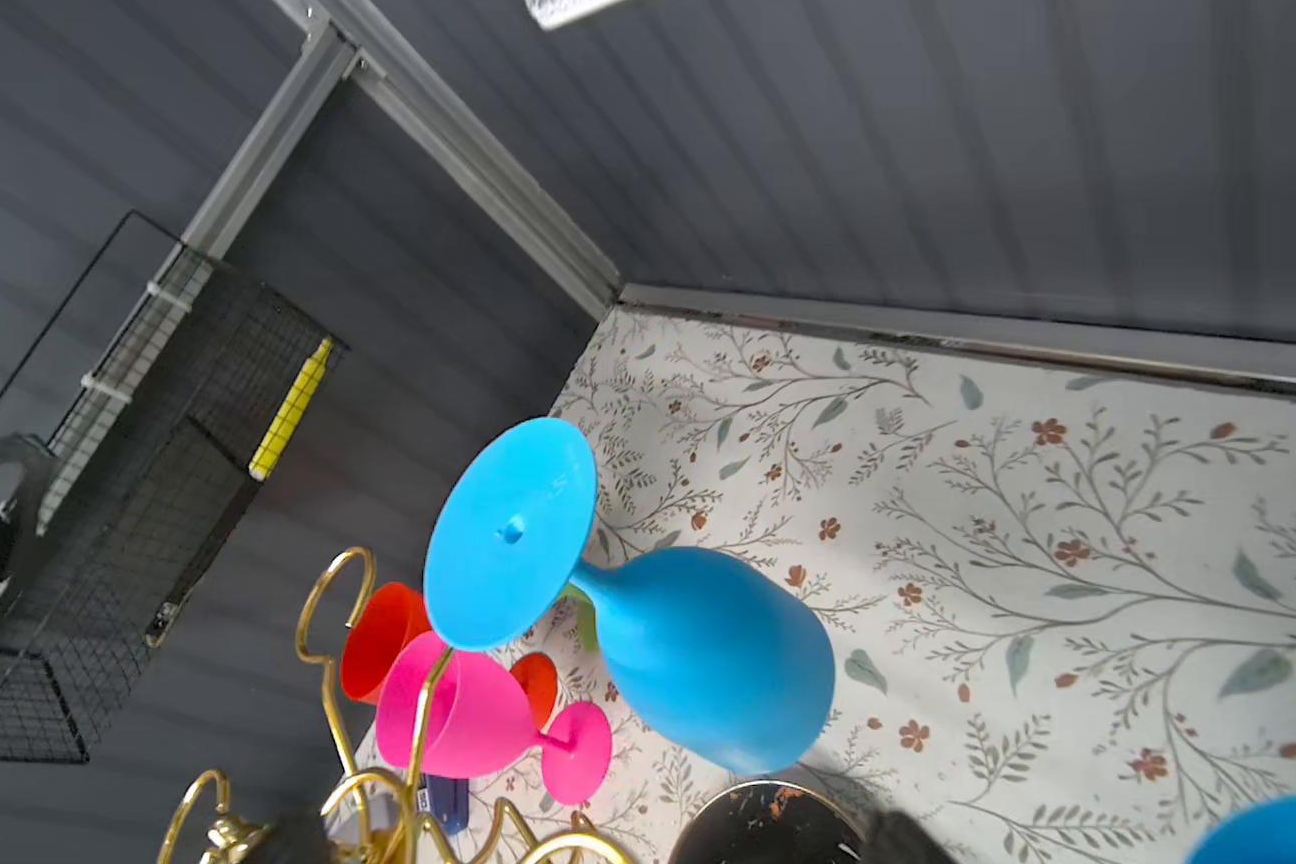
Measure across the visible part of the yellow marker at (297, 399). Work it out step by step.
Actual size: about 12.0 cm
Edge pixels: (255, 478), (330, 339)
Size in pixels = sqrt((330 - 255)^2 + (478 - 339)^2) = 158 px
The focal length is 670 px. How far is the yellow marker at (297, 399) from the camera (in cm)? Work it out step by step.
Depth = focal length * actual size / size in pixels = 670 * 12.0 / 158 = 50.9 cm
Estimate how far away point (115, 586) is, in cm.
61.2
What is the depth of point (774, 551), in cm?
51.2
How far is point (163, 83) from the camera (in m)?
0.57
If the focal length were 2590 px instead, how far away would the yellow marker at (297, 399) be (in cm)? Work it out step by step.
Depth = focal length * actual size / size in pixels = 2590 * 12.0 / 158 = 196.7 cm
